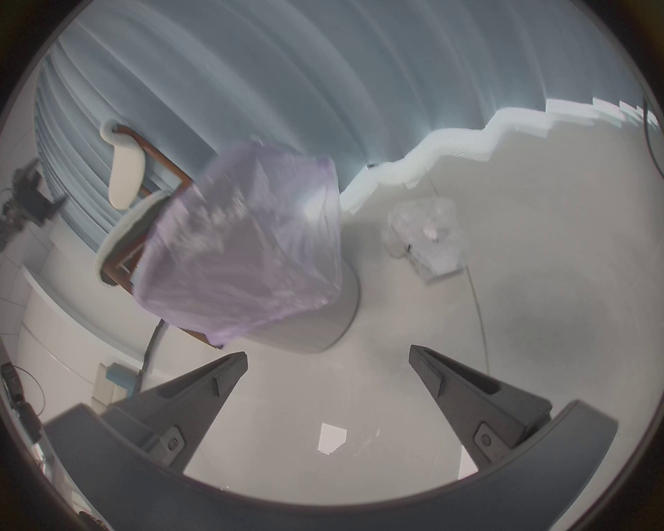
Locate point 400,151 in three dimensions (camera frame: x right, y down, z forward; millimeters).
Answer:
(160, -263, 352)

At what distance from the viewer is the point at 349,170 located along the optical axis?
42.9 cm

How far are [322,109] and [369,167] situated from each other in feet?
0.651

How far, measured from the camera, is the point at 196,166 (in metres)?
0.464

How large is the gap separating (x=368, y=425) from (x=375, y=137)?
52.6cm

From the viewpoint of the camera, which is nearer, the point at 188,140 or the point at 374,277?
the point at 374,277

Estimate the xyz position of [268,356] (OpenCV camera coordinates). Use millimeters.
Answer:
(-125, 180, 318)

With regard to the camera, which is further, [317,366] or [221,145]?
[221,145]

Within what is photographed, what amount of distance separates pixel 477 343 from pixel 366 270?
0.627ft

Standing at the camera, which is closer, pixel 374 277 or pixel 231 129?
pixel 374 277

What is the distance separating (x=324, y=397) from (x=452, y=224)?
274 mm

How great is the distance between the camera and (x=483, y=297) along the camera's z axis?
0.500ft

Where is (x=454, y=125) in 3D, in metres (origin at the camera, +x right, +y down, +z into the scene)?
(0.296, -0.337, 0.301)

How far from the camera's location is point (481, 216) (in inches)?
7.80

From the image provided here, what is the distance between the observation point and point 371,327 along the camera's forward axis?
0.226m

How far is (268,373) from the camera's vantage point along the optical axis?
11.35 inches

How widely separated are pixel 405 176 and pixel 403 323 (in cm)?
32.8

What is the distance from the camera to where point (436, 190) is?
0.280 m

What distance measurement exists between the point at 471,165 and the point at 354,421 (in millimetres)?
440

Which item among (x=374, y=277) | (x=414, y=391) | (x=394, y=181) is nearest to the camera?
(x=414, y=391)

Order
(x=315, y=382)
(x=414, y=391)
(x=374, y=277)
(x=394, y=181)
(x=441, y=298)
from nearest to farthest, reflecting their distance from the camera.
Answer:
(x=414, y=391) < (x=441, y=298) < (x=315, y=382) < (x=374, y=277) < (x=394, y=181)

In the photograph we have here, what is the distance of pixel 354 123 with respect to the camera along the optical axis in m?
0.370

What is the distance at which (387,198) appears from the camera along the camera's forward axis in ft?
1.186
